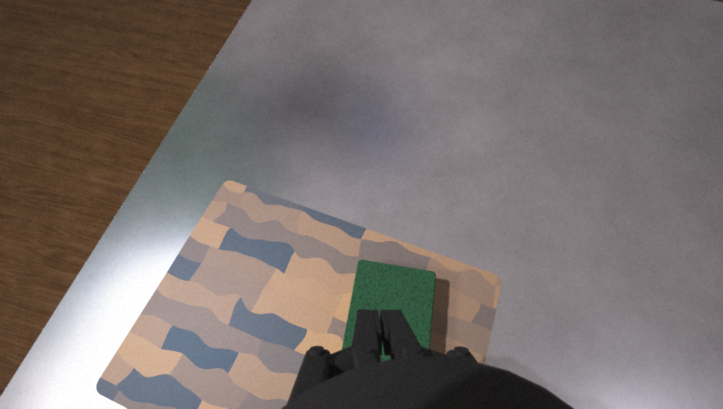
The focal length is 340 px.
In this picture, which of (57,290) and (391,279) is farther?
(57,290)

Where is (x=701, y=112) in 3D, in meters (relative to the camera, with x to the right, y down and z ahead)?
(0.372, -0.101, 0.374)

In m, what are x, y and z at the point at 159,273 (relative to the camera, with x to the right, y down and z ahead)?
(-0.181, 0.062, 0.306)

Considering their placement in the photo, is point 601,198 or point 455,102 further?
point 455,102

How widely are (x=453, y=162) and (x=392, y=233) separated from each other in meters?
0.101

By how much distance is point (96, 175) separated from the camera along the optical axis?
108.6 centimetres

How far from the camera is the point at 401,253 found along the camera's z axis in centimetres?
31.0

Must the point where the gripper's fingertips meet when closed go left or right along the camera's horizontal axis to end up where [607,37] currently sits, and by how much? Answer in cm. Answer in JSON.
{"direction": "right", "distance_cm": 29.9}

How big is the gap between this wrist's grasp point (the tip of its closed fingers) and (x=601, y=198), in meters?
0.291

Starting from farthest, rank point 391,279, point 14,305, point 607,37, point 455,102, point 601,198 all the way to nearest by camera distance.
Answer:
1. point 14,305
2. point 607,37
3. point 455,102
4. point 601,198
5. point 391,279

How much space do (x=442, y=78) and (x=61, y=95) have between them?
146.4cm

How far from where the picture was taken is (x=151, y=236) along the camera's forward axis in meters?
0.321

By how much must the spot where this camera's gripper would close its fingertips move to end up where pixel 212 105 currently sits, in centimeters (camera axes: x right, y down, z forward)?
(-17.7, -16.6, 23.2)

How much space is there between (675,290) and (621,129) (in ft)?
0.559

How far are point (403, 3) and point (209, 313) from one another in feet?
1.445

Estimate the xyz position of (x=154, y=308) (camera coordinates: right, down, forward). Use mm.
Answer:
(-177, 89, 293)

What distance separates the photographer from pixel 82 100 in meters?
1.220

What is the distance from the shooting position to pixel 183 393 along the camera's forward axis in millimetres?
265

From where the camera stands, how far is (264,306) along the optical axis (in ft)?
0.958

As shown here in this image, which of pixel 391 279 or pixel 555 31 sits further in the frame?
pixel 555 31

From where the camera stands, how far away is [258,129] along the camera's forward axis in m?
0.373

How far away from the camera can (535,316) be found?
0.286 m

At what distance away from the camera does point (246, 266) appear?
30.7 cm

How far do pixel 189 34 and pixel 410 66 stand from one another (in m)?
1.310

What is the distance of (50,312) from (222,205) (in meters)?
0.940

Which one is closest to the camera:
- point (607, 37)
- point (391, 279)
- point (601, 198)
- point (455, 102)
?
point (391, 279)

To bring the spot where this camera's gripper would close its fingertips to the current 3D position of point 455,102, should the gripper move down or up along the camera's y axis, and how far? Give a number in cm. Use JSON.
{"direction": "up", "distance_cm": 16.8}
